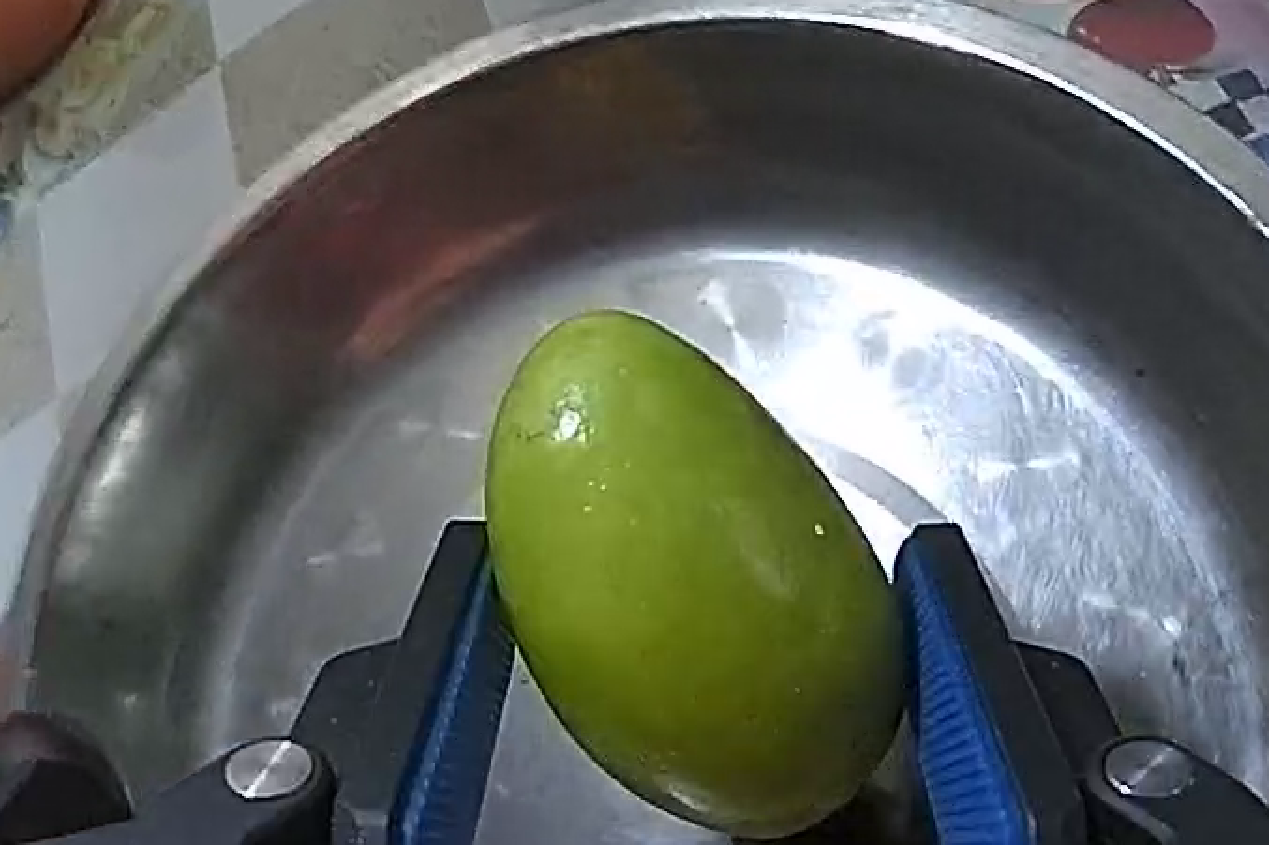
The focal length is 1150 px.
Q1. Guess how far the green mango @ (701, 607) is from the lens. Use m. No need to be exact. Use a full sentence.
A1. The distance from the camera to the green mango @ (701, 607) is 0.10 m.

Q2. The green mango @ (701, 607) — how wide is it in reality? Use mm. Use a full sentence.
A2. The green mango @ (701, 607) is roughly 34 mm across.

